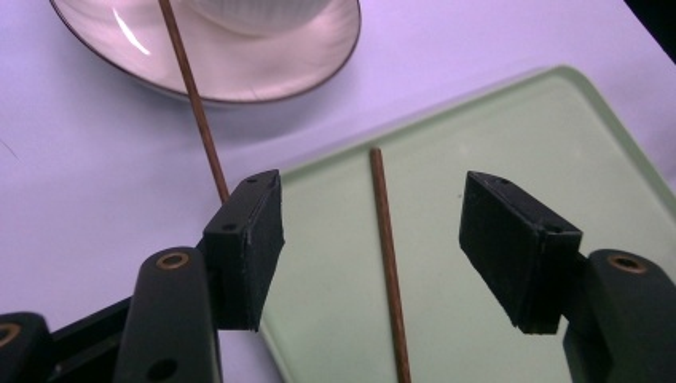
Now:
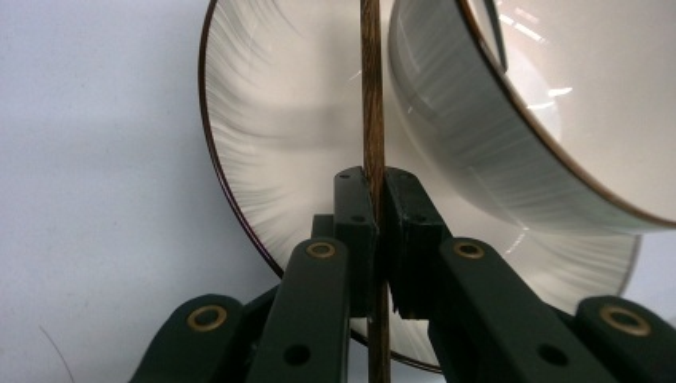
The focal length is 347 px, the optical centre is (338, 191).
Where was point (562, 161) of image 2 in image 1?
out of view
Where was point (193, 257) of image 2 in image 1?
[78, 96]
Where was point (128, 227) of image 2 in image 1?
[30, 84]
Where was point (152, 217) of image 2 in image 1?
[45, 78]
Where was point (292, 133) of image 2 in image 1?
[125, 20]
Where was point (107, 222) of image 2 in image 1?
[16, 82]
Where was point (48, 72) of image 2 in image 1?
out of view
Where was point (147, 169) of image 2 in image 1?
[35, 54]
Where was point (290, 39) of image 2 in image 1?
out of view
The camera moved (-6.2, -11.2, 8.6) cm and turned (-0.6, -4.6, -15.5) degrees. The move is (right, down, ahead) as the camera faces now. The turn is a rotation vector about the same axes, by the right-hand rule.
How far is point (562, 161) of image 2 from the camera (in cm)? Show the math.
Same point in image 1: out of view, so can't triangulate
Depth: about 6.9 cm
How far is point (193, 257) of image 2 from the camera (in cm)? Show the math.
Same point in image 1: (78, 96)
Lens distortion: small
Corrected for the turn = (78, 96) rotated by (0.6, 4.6, 15.5) degrees = (151, 38)
Disparity in y = 38 - 257 = -219 px
Pixels from centre = 38 - 191 = -153 px
Depth = (focal length * move down - pixels from centre * move ahead) / disparity = (347 * (-11.2) - (-153) * 8.6) / (-219) = (-3886.4 - (-1315.8)) / (-219) = -2570.6 / (-219) = 11.7 cm
